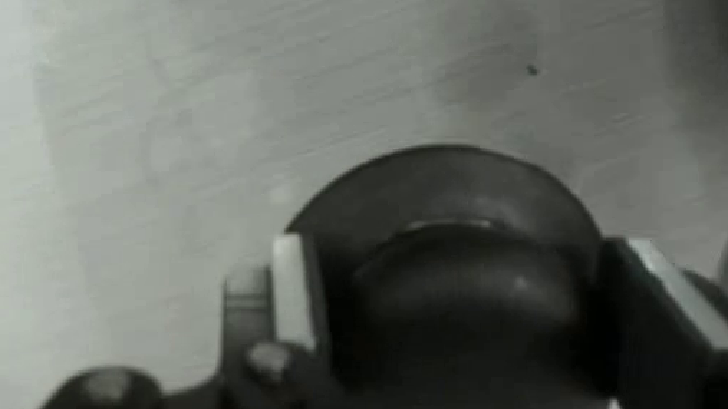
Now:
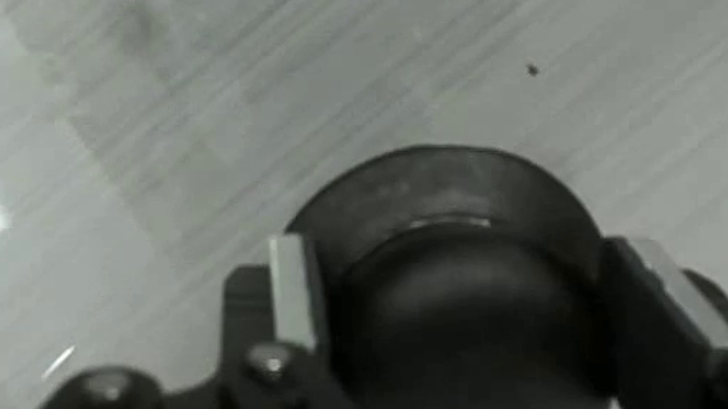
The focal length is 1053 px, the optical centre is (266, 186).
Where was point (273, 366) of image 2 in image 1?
on the gripper
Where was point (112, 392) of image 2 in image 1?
on the gripper
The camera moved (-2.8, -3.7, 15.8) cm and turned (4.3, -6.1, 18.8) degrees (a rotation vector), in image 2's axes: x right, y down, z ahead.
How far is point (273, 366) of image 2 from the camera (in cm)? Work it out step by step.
In image 1: it moves with the camera, so can't triangulate
Depth ≈ 12.4 cm
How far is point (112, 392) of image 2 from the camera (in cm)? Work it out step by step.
In image 1: it moves with the camera, so can't triangulate
Depth ≈ 11.6 cm
